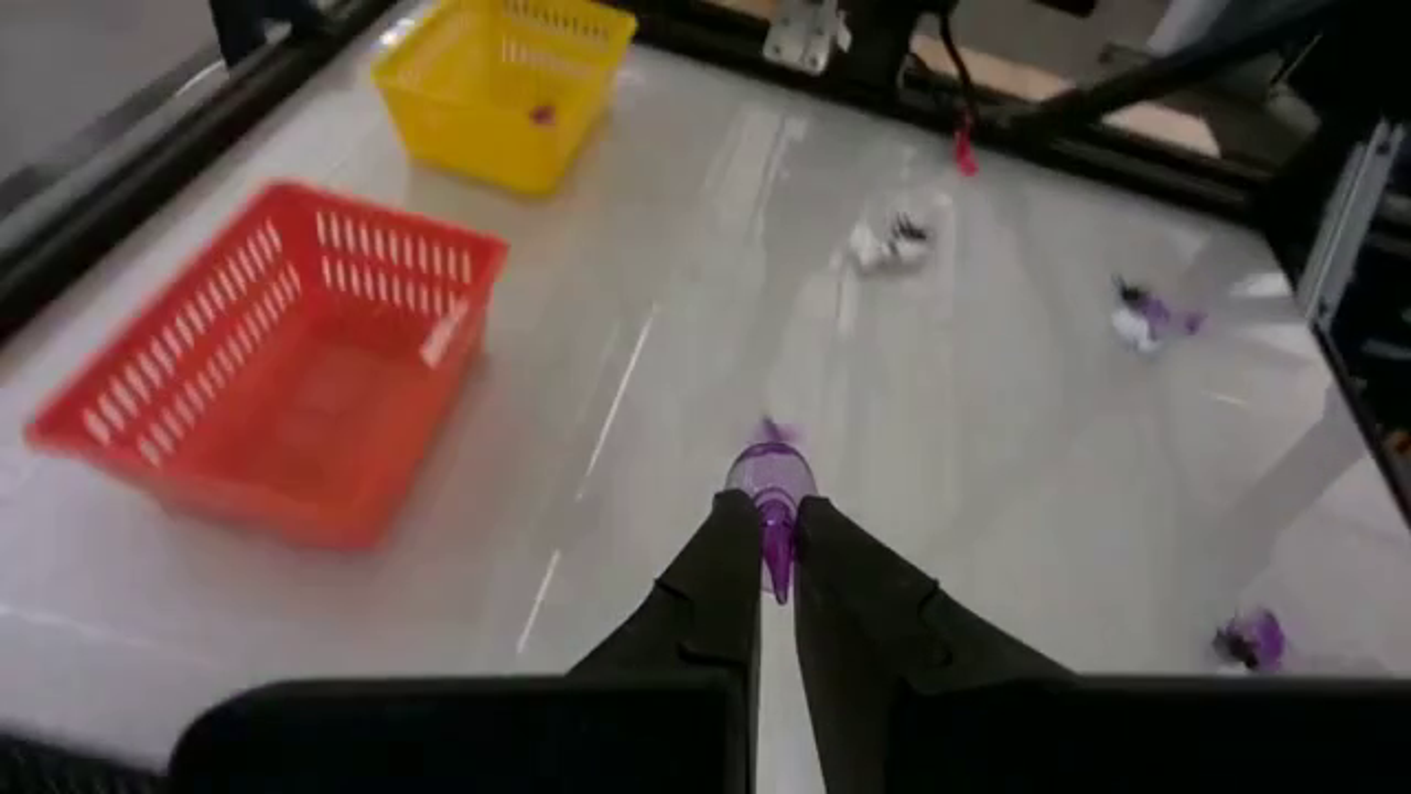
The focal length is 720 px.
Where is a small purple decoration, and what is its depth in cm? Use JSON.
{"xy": [1251, 642], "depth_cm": 34.0}
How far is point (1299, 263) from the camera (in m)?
0.549
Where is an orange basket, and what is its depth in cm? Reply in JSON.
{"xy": [261, 400], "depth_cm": 31.2}
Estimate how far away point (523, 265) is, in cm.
39.9
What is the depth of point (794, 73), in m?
0.567
